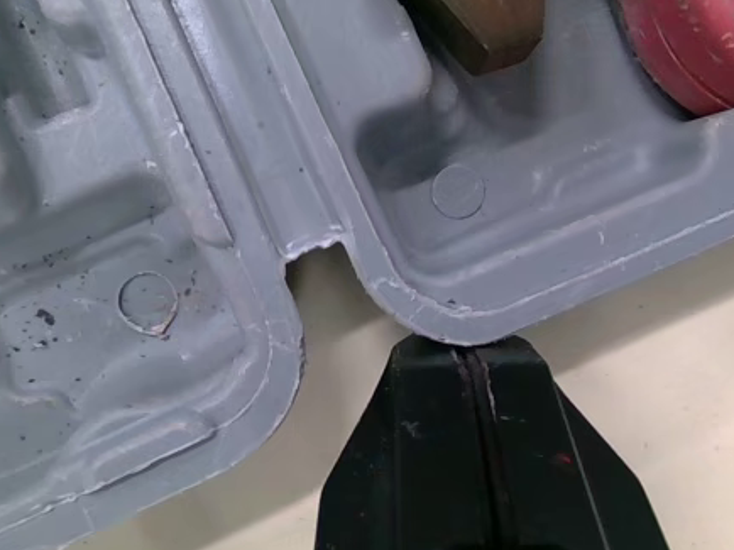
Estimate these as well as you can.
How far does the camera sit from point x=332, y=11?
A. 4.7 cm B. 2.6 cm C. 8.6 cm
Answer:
C
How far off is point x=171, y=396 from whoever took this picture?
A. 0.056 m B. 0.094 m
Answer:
B
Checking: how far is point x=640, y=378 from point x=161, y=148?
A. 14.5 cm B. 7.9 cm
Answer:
B
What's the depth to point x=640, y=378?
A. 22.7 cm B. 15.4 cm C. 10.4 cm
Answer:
C
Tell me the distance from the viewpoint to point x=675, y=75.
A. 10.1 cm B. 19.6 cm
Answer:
A
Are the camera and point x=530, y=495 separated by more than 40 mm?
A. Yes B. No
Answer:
A
